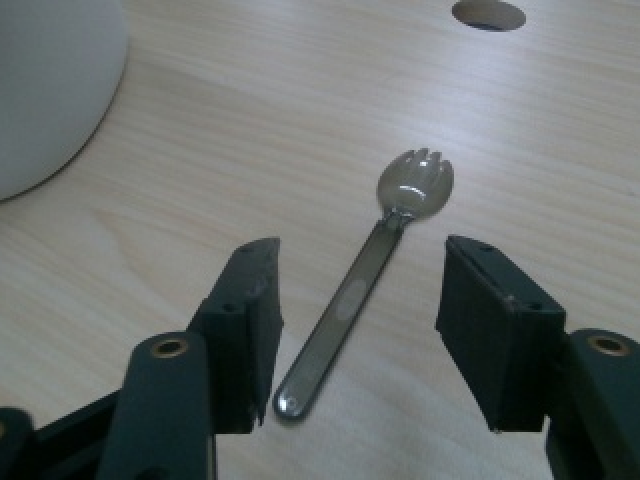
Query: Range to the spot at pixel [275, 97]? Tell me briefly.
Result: The camera sees the spot at pixel [275, 97] at a depth of 23.3cm.
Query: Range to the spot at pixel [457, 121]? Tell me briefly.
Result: The camera sees the spot at pixel [457, 121] at a depth of 22.3cm.
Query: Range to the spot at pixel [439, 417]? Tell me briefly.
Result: The camera sees the spot at pixel [439, 417] at a depth of 13.5cm.
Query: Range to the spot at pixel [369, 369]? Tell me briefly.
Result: The camera sees the spot at pixel [369, 369] at a depth of 14.3cm.
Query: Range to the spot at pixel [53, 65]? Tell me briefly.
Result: The camera sees the spot at pixel [53, 65] at a depth of 17.7cm.
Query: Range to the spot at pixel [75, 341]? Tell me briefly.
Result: The camera sees the spot at pixel [75, 341] at a depth of 14.8cm.
